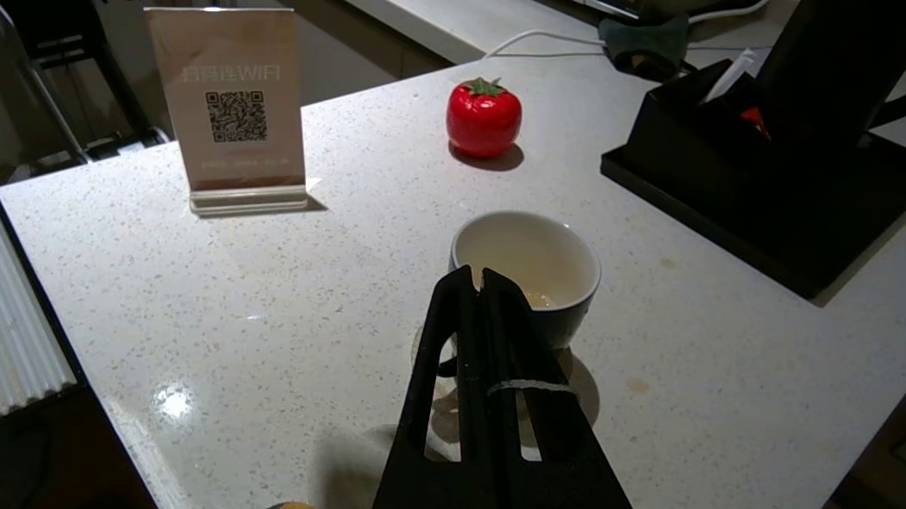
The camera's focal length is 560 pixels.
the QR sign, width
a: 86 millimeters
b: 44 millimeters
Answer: b
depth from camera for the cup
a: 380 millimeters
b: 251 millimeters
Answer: a
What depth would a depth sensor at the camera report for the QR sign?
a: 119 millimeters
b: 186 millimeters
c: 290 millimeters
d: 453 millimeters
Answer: d
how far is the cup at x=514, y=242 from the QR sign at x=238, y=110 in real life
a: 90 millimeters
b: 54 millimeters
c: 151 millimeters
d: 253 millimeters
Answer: d
